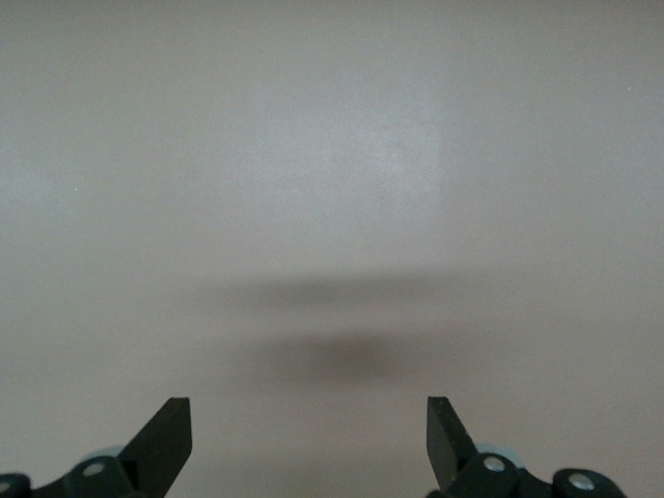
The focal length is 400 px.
pixel (579, 123) depth estimate (mm) ... 396
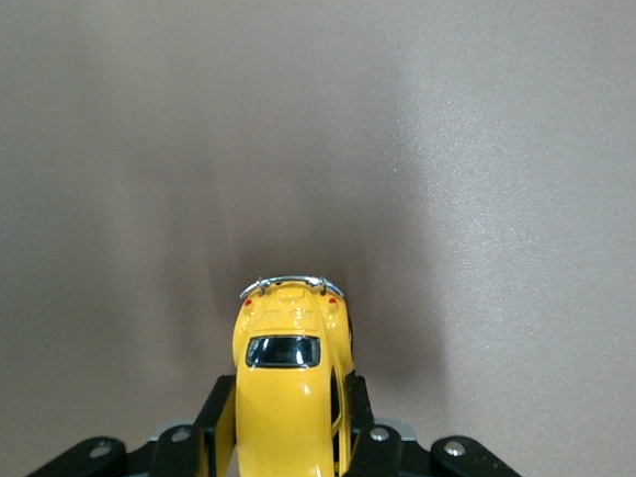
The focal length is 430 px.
pixel (63, 105) depth estimate (mm) ... 179
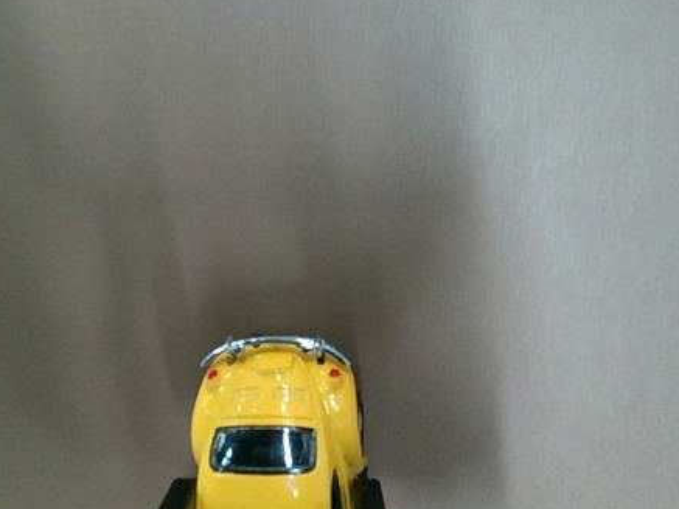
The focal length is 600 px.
pixel (410, 281) depth estimate (mm) ... 161
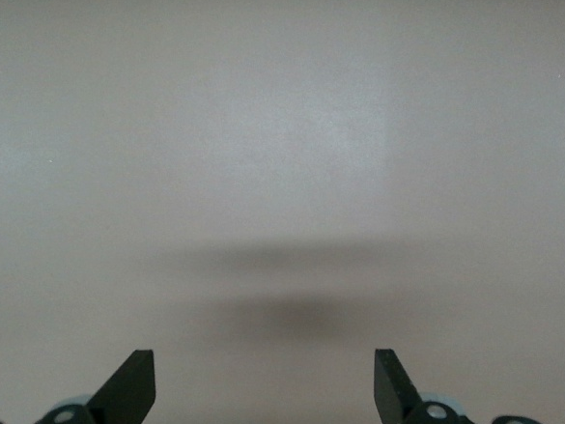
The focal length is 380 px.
pixel (434, 153) depth estimate (mm) ... 408
